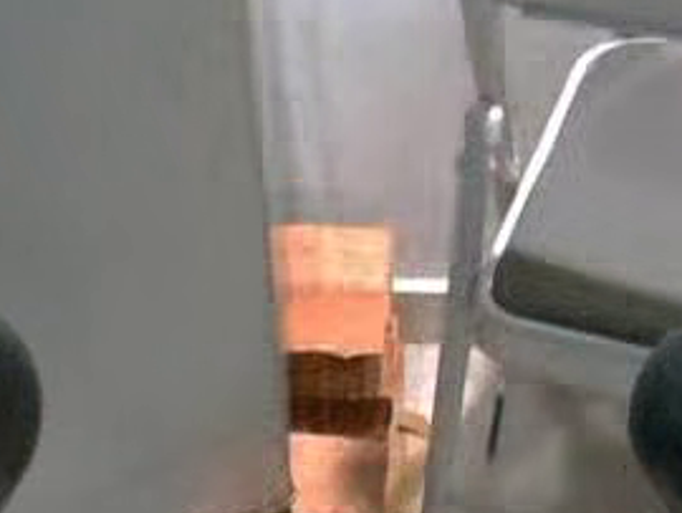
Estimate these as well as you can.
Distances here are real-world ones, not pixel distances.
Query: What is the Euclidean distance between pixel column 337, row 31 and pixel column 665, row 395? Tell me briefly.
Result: Just about 89 centimetres.
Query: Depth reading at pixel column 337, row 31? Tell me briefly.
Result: It's about 96 centimetres away.
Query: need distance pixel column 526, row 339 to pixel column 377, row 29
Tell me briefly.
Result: About 41 centimetres.
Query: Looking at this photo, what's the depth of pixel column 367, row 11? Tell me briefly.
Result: Roughly 95 centimetres.
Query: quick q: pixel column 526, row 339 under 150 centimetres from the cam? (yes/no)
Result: Yes
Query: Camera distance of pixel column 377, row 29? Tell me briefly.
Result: It's roughly 96 centimetres from the lens.
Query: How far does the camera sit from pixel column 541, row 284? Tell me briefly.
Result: Depth: 67 centimetres.
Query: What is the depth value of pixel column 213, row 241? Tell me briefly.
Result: Approximately 59 centimetres.
